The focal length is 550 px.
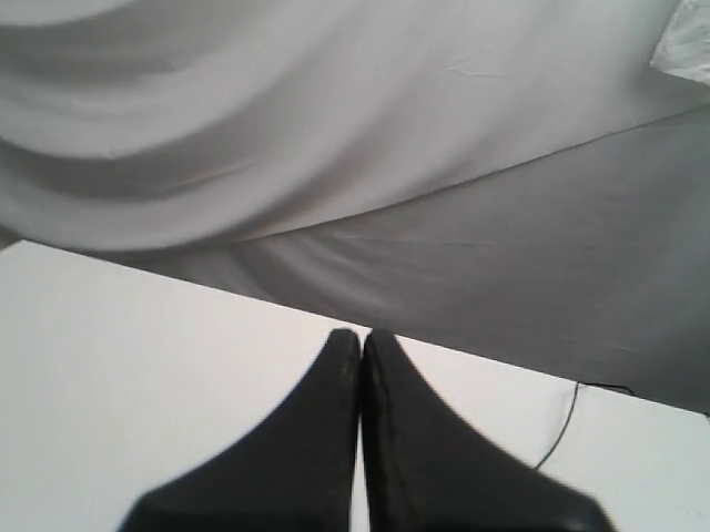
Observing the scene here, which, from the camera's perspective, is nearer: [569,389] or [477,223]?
[569,389]

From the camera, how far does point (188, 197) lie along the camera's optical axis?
1.500 m

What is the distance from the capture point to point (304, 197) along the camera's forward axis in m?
1.338

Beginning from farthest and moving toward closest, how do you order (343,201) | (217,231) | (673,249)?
(217,231) → (343,201) → (673,249)

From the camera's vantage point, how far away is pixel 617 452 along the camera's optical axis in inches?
22.51

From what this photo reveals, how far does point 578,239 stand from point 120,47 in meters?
1.130

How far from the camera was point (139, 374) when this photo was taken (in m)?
0.722

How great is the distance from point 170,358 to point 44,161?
117.4cm

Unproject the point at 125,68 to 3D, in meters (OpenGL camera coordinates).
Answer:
(-0.559, 0.431, -1.349)

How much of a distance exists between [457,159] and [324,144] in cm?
29.9

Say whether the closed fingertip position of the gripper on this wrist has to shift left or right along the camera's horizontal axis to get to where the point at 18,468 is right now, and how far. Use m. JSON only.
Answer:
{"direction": "left", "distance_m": 0.369}

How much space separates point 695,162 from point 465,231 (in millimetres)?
449

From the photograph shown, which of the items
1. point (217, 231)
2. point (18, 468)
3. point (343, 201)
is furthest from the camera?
point (217, 231)

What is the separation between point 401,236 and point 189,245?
64.1cm

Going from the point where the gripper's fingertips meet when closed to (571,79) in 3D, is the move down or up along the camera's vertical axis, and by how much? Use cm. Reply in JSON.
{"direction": "up", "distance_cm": 33.0}

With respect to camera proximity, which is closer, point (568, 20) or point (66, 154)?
point (568, 20)

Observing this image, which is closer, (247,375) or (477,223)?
(247,375)

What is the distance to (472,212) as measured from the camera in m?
1.199

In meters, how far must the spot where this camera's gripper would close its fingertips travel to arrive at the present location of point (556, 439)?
0.546

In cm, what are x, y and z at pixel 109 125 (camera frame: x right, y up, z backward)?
(-65.1, 31.5, -146.5)

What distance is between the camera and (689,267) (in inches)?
42.60

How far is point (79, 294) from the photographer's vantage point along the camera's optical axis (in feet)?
2.958

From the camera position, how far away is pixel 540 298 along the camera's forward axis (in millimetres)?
1245

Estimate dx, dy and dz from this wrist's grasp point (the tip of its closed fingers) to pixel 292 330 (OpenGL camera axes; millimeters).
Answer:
(-90, -90, -656)

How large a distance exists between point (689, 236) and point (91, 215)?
5.245 feet

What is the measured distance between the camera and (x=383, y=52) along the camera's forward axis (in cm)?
107.6

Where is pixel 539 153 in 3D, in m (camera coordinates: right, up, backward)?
(0.365, 0.178, -1.082)
